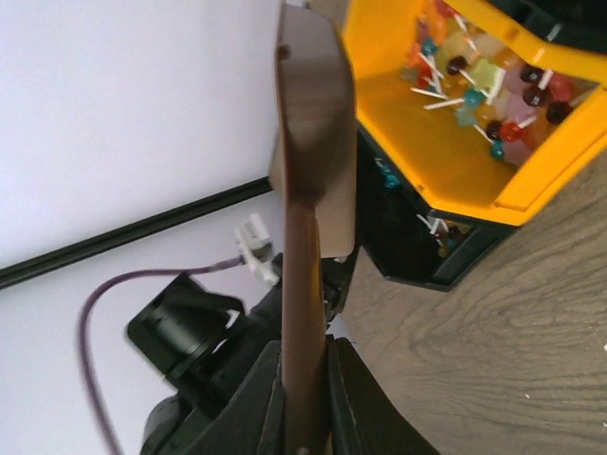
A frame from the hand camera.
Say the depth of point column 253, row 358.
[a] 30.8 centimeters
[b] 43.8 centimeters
[a]
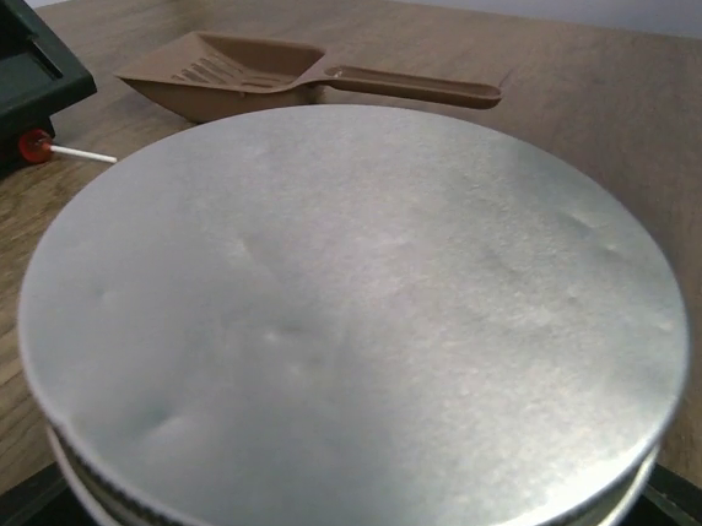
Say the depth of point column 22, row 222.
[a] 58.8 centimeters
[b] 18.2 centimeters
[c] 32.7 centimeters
[b]
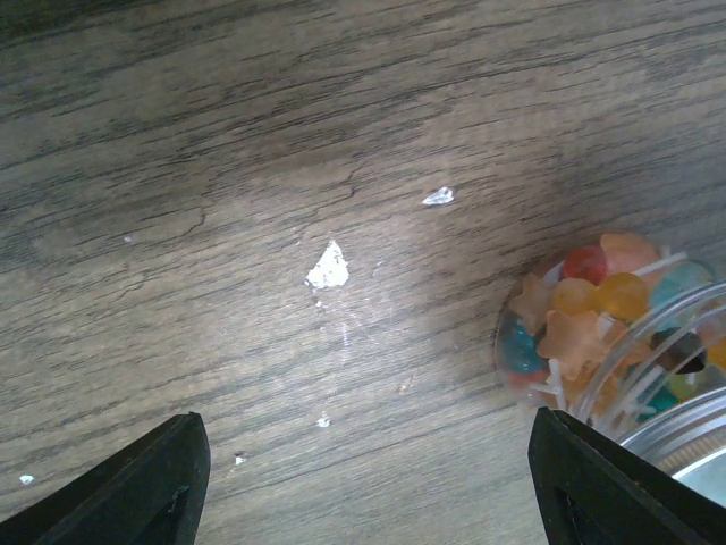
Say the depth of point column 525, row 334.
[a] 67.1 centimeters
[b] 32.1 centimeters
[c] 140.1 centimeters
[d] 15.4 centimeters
[d]
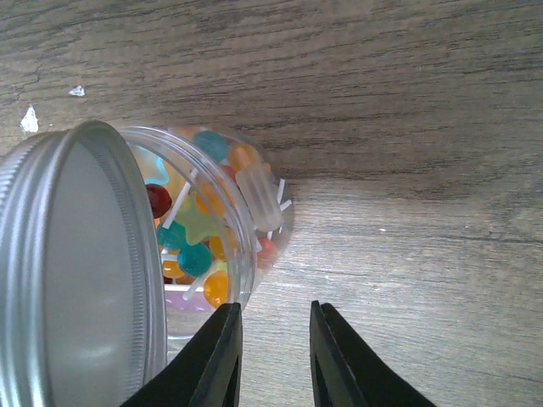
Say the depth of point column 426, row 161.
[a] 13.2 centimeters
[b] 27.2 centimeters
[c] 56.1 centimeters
[a]
